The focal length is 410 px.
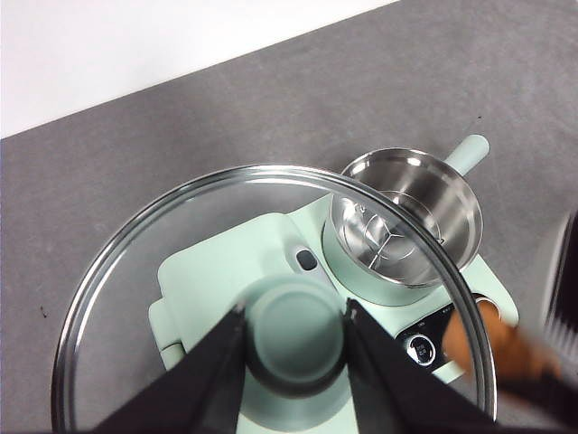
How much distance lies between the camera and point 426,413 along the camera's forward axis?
0.069 m

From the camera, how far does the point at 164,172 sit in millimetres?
589

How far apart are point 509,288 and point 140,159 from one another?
0.538m

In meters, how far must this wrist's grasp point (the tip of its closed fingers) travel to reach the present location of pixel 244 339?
0.019

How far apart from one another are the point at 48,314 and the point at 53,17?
355mm

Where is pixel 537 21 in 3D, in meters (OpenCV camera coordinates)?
(0.454, -0.369, 0.771)

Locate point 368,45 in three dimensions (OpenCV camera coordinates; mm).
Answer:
(128, -301, 720)

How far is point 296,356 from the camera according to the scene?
0.348ft

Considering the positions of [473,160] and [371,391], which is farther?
[473,160]

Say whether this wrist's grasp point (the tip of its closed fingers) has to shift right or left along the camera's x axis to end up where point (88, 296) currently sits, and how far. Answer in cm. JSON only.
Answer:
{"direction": "left", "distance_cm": 7.6}

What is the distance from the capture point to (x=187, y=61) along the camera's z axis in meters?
0.650

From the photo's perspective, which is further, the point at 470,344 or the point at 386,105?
the point at 386,105

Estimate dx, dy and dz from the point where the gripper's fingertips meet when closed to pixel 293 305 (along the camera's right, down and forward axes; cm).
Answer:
(-0.2, -0.6, -1.2)

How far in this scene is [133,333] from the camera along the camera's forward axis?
49.2 centimetres

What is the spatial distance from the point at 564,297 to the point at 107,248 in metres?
0.221

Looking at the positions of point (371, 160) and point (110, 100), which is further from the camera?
point (110, 100)

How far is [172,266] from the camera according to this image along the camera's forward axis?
0.439 metres

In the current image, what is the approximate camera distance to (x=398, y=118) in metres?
0.653

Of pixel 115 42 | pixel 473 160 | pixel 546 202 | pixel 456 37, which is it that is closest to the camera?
pixel 473 160

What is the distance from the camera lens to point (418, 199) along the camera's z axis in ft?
1.569

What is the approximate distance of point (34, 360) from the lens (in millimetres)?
472

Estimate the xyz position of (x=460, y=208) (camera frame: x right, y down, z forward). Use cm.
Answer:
(17.6, -1.0, 44.0)

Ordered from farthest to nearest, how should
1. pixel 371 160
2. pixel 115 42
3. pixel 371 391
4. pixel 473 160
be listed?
pixel 115 42 → pixel 473 160 → pixel 371 160 → pixel 371 391

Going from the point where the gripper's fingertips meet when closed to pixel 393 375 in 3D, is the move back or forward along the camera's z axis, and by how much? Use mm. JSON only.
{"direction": "back", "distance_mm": 42}

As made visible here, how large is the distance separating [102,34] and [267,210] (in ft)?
1.036

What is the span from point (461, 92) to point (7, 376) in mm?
748

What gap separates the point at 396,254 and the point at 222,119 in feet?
1.134
